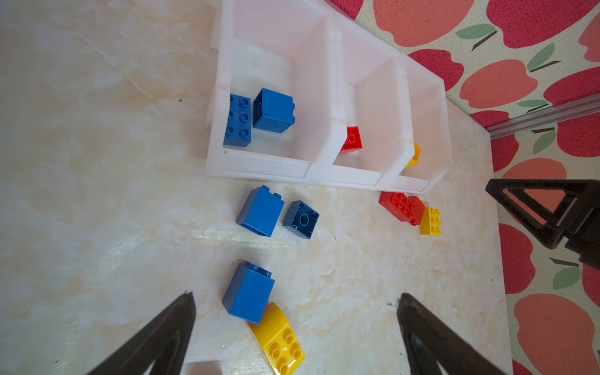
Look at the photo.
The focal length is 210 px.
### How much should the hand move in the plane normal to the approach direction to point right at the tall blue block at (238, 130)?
Aligning the claw with the tall blue block at (238, 130) in the gripper's frame takes 0.061 m left and 0.035 m up.

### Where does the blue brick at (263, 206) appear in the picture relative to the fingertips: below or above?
In the picture, the blue brick at (263, 206) is above the fingertips.

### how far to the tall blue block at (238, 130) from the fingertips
The fingertips are 0.173 m from the tall blue block at (238, 130).

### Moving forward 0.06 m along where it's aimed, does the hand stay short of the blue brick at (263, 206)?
Yes.

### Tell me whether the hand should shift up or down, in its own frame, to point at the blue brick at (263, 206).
To aim directly at the blue brick at (263, 206), the end effector must shift, in its own frame, down.

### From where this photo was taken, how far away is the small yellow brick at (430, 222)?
I'd say 0.376 m.

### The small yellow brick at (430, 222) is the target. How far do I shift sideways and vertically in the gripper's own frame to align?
To line the gripper up with the small yellow brick at (430, 222) in its own frame, it should move 0.240 m right and 0.138 m down.

